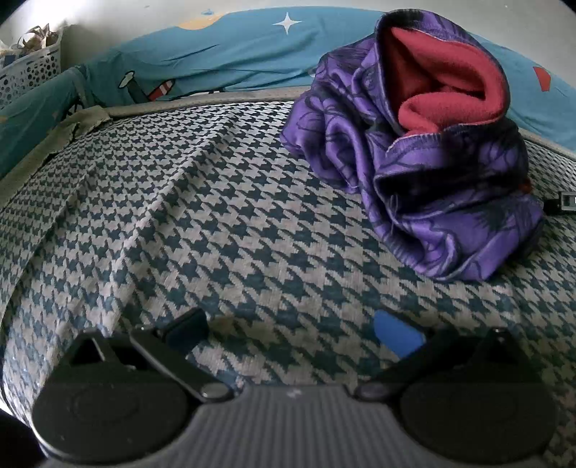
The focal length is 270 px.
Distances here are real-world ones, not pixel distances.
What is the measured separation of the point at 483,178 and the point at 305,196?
14.3 cm

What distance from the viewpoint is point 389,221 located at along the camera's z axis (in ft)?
0.559

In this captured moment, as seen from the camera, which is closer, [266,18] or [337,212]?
[337,212]

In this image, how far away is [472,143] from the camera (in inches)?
5.53

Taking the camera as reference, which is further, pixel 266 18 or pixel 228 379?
pixel 266 18

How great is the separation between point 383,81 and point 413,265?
126 millimetres

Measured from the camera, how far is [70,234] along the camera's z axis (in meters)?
0.205

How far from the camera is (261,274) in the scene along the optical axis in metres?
0.172

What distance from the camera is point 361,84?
0.591 feet

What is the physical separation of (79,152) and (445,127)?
1.585 feet

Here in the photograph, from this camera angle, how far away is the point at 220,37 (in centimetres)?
36.4

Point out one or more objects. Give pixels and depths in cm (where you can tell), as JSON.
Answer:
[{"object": "houndstooth cover", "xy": [216, 216], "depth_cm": 21.2}, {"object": "crumpled purple garment", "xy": [414, 173]}, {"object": "white perforated basket", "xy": [29, 72]}]

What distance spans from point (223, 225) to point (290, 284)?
78mm

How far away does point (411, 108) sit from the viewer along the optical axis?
5.39 inches

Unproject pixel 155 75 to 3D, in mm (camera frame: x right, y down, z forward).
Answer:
(-278, -347, 405)

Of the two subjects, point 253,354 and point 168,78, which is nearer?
point 253,354

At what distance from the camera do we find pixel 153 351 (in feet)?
0.242

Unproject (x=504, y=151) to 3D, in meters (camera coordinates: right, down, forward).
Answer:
(0.146, -0.066, 0.133)
